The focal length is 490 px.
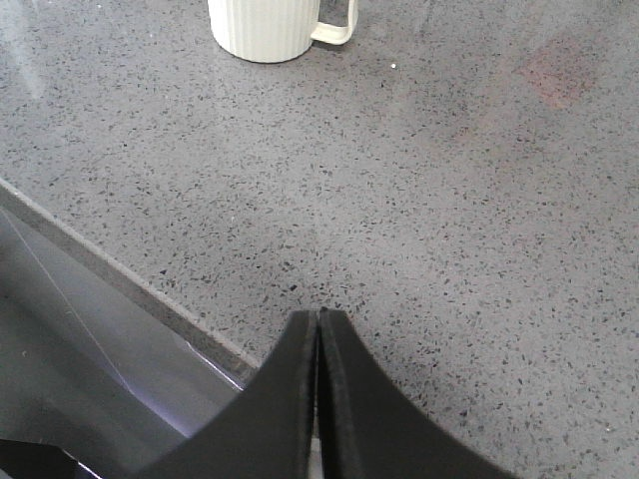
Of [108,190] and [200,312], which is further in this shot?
[108,190]

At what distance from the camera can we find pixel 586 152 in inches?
12.89

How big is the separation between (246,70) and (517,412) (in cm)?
26.4

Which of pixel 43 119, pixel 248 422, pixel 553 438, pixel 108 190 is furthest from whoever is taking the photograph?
pixel 43 119

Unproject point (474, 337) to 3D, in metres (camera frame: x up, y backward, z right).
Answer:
(-0.054, -0.240, 0.077)

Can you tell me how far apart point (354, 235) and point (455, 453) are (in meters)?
0.210

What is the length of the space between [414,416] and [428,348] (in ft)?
0.560

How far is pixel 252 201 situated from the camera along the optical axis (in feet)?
0.909

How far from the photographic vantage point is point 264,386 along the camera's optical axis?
80mm

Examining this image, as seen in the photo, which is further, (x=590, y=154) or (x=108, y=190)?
(x=590, y=154)

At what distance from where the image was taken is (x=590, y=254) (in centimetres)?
27.7

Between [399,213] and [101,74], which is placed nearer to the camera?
[399,213]

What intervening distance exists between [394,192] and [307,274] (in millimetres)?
79

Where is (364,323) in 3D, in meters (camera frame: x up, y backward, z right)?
(-0.047, -0.239, 0.024)

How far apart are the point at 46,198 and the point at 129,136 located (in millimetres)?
59

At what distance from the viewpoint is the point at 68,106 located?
0.306 metres

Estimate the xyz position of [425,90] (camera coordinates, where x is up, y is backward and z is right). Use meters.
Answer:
(0.097, -0.348, 0.077)

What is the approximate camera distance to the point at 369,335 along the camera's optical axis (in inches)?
9.30

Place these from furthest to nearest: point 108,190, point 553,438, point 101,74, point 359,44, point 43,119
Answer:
point 359,44 → point 101,74 → point 43,119 → point 108,190 → point 553,438

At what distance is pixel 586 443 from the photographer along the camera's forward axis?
21.7cm

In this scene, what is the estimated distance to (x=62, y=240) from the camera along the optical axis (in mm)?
261

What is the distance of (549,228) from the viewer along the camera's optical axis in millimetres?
286

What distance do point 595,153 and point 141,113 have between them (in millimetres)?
295
